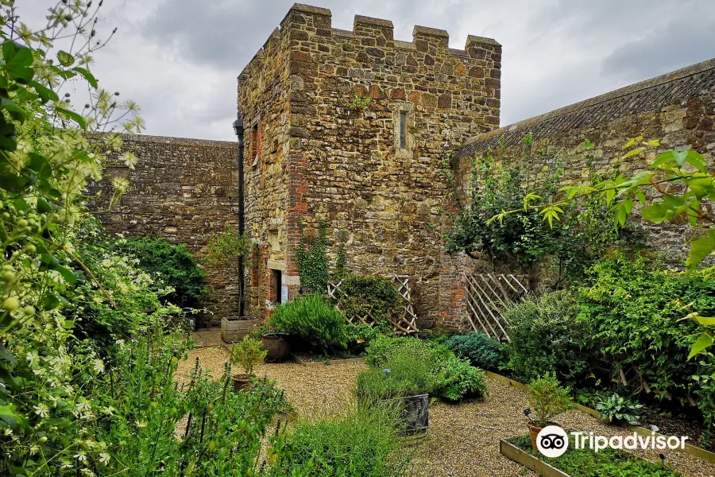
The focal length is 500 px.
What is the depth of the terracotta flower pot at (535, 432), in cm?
441.0
